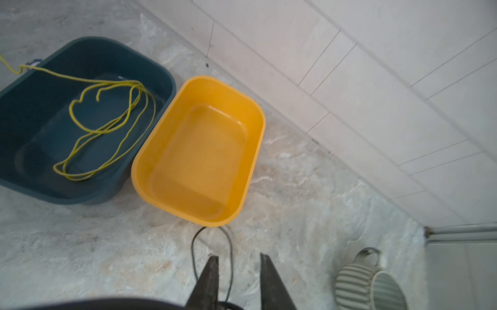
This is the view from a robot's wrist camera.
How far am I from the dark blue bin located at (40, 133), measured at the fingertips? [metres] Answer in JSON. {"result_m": 0.352}
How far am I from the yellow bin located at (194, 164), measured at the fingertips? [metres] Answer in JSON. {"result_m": 0.252}
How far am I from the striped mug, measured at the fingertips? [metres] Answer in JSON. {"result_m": 0.302}
